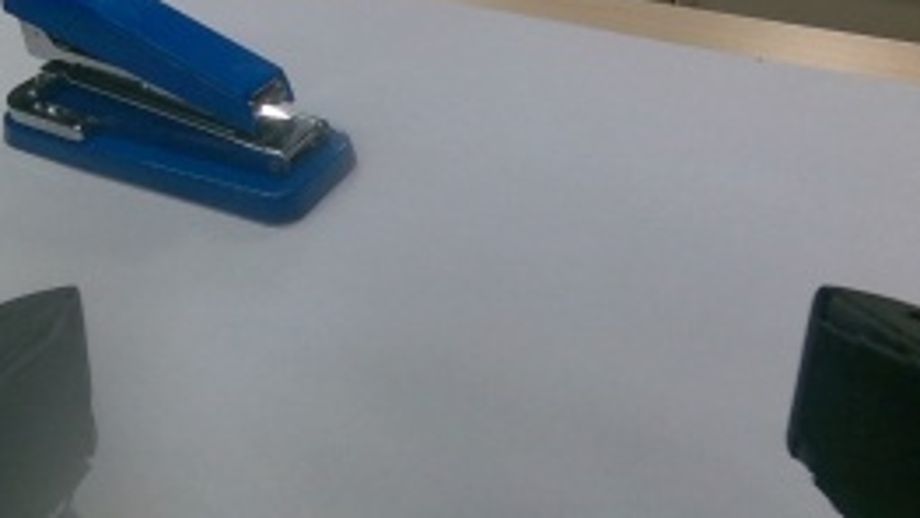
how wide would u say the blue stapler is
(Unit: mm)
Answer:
Approximately 56 mm.
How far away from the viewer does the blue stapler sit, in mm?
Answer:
Approximately 260 mm.
